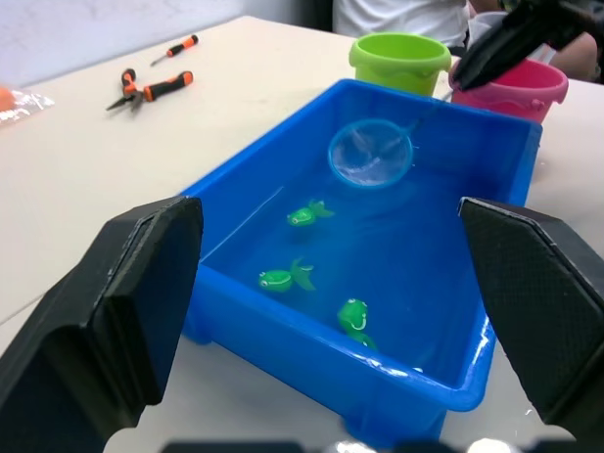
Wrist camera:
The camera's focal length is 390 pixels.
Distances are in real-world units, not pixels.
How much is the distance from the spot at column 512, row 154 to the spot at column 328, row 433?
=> 27.0 centimetres.
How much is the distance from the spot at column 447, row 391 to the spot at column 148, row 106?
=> 51.7 centimetres.
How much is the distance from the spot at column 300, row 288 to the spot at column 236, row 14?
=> 84.8 centimetres.
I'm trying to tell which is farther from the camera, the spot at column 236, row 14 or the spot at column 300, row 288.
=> The spot at column 236, row 14.
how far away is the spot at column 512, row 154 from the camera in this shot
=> 32.7 centimetres.
